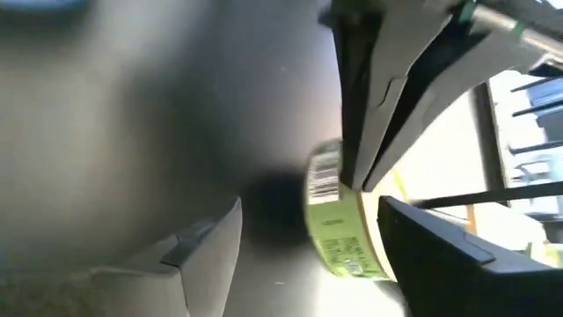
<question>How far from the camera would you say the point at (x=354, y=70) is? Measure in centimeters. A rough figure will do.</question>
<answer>About 11 centimeters from the camera.</answer>
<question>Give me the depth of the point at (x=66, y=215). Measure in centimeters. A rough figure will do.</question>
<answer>Depth: 12 centimeters.</answer>
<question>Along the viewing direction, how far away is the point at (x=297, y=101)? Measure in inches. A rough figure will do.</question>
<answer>Its depth is about 8 inches.</answer>
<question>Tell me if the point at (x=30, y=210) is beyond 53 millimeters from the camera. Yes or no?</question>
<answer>yes</answer>
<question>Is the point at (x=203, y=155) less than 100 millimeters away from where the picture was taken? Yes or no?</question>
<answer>no</answer>
